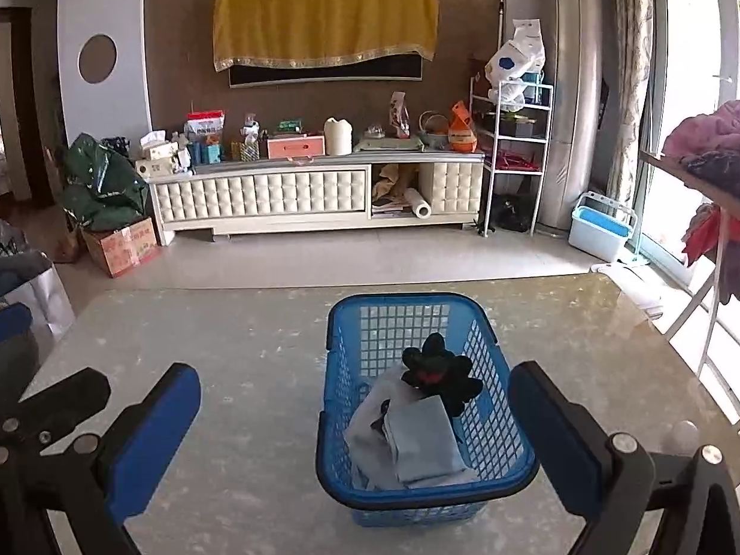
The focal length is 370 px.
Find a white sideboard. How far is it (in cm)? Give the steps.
Position in the image: (321, 193)
Edges: (315, 157), (320, 229)
Size in pixels = sqrt((320 - 315)**2 + (229 - 157)**2) = 72 px
True size ~ 35.5 cm
Depth = focal length * true size / size in pixels = 370 * 35.5 / 72 = 182.4 cm
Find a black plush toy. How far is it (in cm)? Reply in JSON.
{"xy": [437, 370], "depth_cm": 32.3}
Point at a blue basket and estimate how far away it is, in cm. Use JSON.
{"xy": [370, 330], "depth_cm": 44.0}
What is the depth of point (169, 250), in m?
1.707
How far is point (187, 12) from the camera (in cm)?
151.2
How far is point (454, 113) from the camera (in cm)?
162.2
